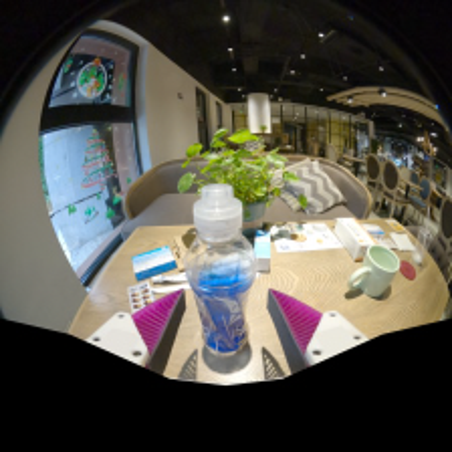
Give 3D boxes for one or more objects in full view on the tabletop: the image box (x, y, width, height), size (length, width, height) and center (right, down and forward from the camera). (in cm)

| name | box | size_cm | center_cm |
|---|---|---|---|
| clear plastic bottle | [184, 184, 72, 171] | [5.9, 5.2, 23.5] | [-0.4, 8.6, 17.8] |

